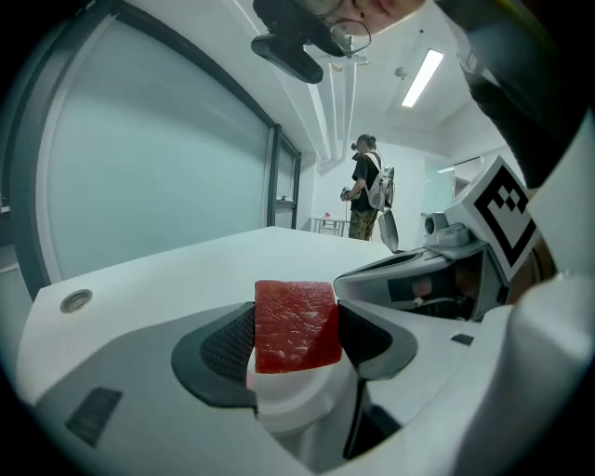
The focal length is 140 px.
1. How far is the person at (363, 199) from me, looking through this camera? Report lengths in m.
1.27 m
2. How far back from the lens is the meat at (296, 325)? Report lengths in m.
0.08 m
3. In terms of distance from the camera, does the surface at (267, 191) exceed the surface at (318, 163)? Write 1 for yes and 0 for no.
0
